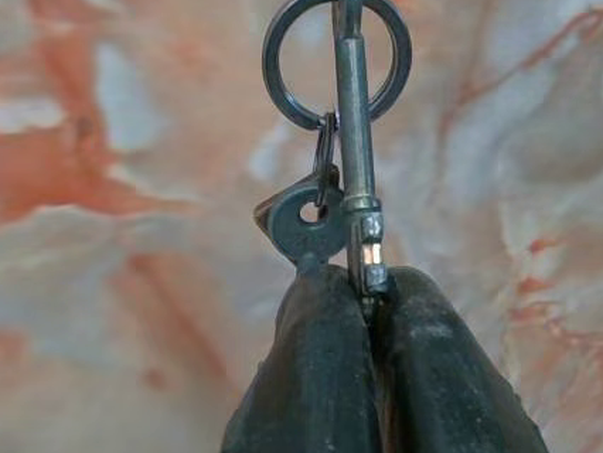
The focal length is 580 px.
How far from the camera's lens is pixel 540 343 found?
0.323 metres

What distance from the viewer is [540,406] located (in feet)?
1.164

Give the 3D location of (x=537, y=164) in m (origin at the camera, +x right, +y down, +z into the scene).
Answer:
(0.108, -0.028, 0.260)

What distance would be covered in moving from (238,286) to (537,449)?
183 millimetres

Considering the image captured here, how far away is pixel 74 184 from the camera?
0.199m

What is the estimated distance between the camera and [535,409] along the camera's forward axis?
35.5cm

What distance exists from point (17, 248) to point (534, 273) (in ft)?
0.791

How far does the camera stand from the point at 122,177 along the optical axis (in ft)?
0.667

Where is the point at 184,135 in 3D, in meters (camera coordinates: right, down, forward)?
(-0.041, -0.032, 0.203)

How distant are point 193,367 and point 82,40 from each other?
0.141m

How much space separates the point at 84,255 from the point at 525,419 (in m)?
0.181

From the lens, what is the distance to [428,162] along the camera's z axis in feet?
0.786

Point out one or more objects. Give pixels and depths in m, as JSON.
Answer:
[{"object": "keys", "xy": [340, 133], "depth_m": 0.095}]

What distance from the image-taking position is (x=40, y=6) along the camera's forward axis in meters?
0.173

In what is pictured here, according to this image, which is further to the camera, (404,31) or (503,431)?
(404,31)

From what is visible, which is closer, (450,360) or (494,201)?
(450,360)

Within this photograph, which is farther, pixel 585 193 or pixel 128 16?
pixel 585 193

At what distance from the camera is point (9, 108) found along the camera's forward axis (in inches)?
7.18
